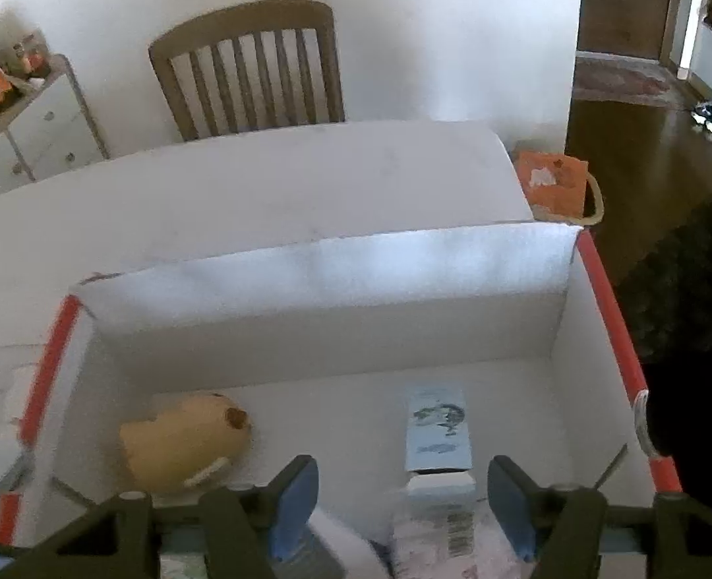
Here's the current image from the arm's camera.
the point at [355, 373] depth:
30.3 centimetres
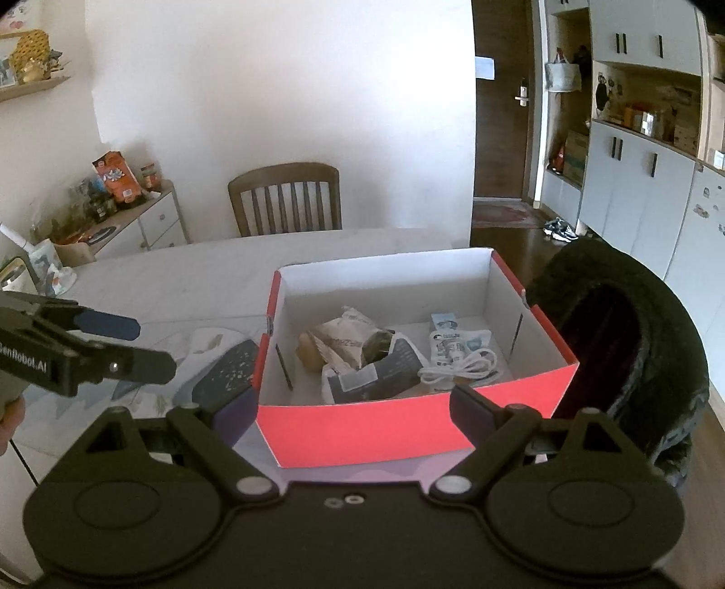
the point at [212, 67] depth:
96.2 centimetres
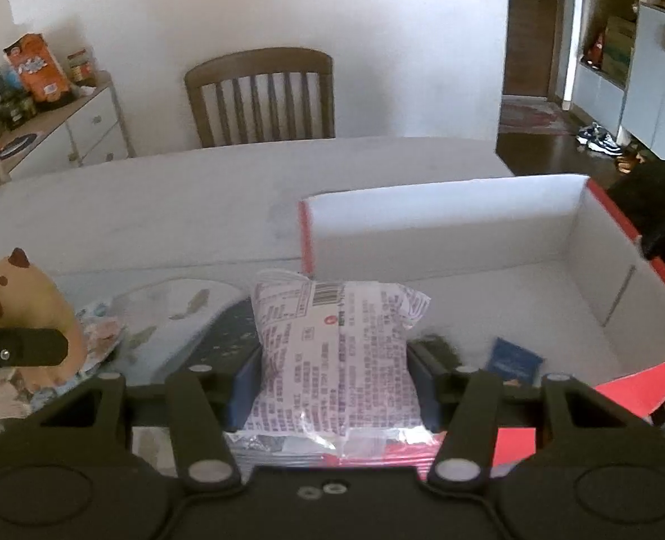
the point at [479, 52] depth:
112.0 centimetres
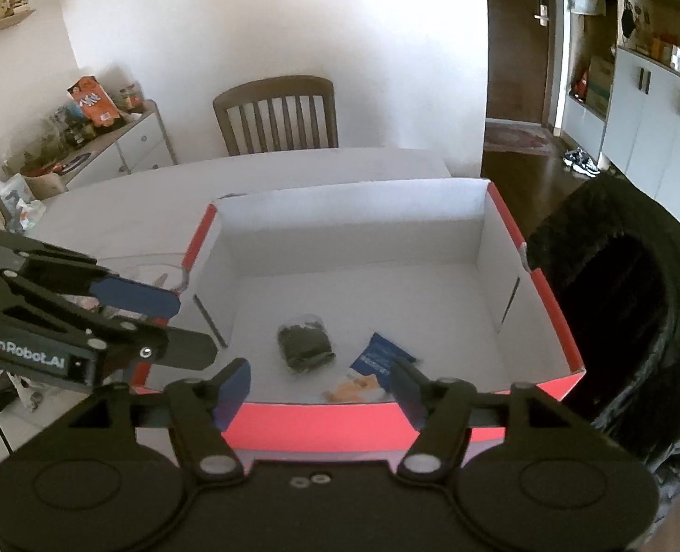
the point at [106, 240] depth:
50.8 centimetres
